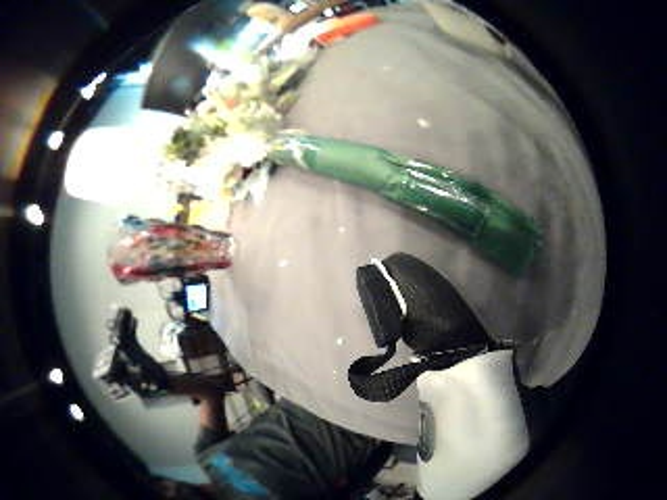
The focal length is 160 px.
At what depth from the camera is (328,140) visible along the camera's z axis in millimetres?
113

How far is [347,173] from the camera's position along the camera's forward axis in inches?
4.21

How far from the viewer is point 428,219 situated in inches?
3.49

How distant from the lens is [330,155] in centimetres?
11.0

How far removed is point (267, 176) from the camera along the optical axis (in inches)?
8.86

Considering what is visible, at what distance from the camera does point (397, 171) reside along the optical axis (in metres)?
0.08

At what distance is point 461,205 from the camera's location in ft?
0.19

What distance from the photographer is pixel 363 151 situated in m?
0.09

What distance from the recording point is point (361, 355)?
0.12 metres
